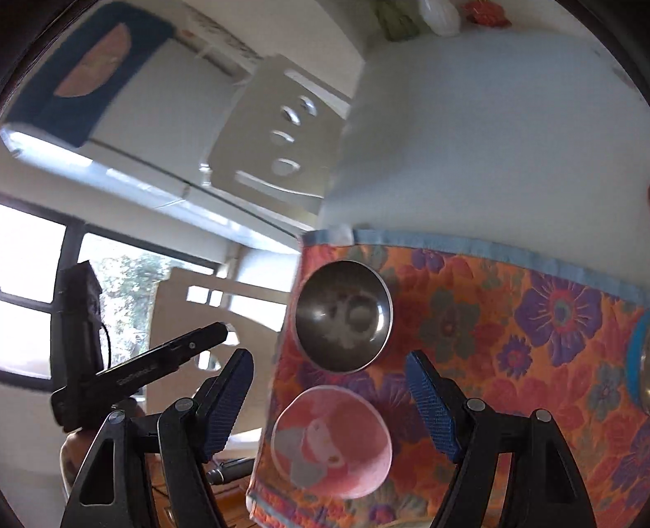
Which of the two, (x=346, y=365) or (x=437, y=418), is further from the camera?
(x=346, y=365)

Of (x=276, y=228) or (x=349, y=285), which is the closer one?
(x=349, y=285)

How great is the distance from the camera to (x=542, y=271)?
0.199 meters

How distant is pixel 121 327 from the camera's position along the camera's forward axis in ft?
3.947

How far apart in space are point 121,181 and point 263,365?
2.481 feet

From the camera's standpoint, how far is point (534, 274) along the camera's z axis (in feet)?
0.672

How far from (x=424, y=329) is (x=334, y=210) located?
0.222m

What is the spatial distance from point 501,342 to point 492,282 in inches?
2.55

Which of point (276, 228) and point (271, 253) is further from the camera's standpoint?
point (271, 253)

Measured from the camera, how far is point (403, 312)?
0.276 metres

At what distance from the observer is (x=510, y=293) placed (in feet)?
0.706

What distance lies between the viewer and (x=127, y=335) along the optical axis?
48.85 inches

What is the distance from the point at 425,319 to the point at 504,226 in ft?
0.480

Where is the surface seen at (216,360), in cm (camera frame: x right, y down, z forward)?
(-19.5, 16.7, 39.9)

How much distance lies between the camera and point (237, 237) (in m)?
1.355

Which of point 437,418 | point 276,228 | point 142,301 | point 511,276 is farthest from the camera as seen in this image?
point 142,301

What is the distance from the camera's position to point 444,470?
0.189 metres

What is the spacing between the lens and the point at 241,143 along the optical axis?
1.255ft

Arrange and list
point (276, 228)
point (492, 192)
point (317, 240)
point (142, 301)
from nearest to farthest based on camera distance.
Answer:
point (492, 192) < point (317, 240) < point (276, 228) < point (142, 301)

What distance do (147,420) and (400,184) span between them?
363 millimetres

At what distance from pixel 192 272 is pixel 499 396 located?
449mm

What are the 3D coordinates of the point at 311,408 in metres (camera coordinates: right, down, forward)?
(-0.016, 0.169, 0.265)

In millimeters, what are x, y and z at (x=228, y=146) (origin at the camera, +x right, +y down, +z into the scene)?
(-156, -197, 366)
